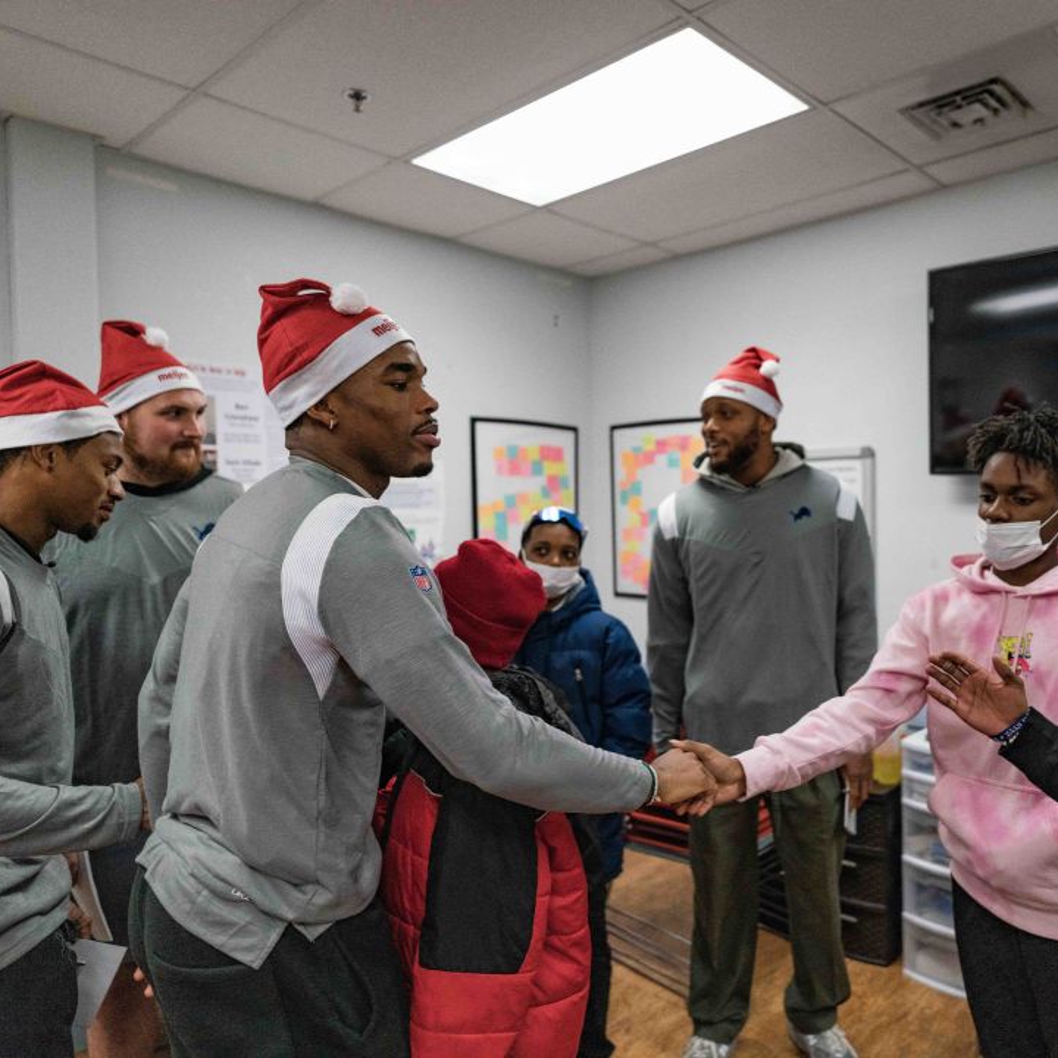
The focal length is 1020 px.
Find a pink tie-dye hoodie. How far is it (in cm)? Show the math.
Position in the image: (976, 789)
Opposite edges: (976, 556), (1044, 936)
Span in pixels = √((1044 - 976)² + (936 - 556)²) = 386 px
Physical span ≈ 61.3 cm
Distance = focal length · physical span / span in pixels = 1020 · 61.3 / 386 = 162.0 cm
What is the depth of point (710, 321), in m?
3.93
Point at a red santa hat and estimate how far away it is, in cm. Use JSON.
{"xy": [28, 409], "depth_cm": 164.6}
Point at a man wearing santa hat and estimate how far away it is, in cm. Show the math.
Position in the image: (318, 714)
Opposite edges: (278, 1052), (363, 296)
Span in pixels = √((363 - 278)² + (1052 - 296)²) = 761 px
Physical span ≈ 99.7 cm
Distance = focal length · physical span / span in pixels = 1020 · 99.7 / 761 = 133.6 cm
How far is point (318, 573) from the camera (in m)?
1.29
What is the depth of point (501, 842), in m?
1.41
